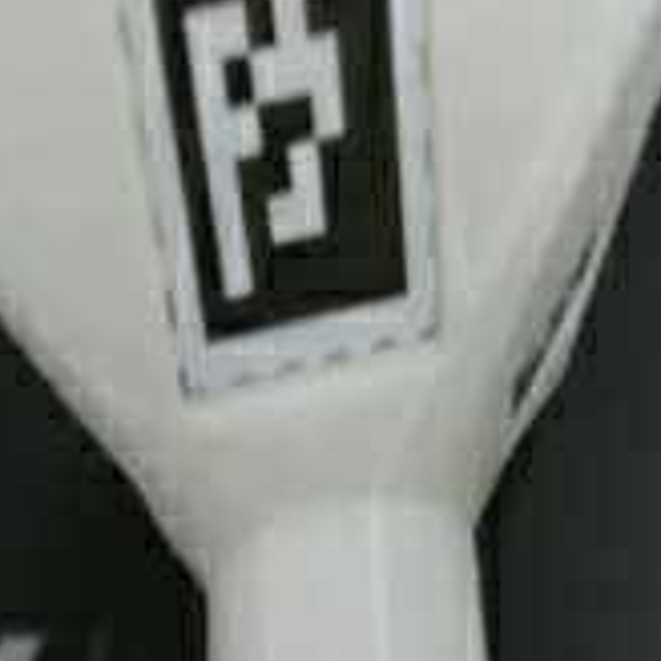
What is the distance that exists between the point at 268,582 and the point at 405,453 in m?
0.02

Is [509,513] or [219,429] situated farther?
[509,513]

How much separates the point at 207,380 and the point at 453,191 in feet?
0.09

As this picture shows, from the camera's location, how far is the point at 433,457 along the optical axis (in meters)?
0.07

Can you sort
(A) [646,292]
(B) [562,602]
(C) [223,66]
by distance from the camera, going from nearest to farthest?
1. (C) [223,66]
2. (B) [562,602]
3. (A) [646,292]

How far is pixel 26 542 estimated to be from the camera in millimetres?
128

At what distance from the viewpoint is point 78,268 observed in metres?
0.06

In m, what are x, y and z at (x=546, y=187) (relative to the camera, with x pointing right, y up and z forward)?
(0.020, 0.008, 0.059)

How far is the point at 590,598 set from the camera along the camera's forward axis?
4.22 inches

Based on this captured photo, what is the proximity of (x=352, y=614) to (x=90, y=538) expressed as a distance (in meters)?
0.08

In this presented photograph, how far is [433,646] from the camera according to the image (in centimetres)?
6.5

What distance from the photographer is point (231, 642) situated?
0.07 metres

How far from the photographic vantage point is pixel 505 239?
0.06m

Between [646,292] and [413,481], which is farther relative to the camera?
[646,292]

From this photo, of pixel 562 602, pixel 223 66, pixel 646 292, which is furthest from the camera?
pixel 646 292

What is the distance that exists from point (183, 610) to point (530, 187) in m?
0.08

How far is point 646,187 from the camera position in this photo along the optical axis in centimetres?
13.8

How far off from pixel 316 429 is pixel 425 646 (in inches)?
0.67

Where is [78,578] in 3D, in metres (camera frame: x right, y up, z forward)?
(-0.047, -0.026, 0.124)

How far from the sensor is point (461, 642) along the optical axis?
67 mm

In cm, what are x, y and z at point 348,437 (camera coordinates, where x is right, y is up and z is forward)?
(0.2, -0.6, 6.5)

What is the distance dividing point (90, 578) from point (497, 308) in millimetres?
91
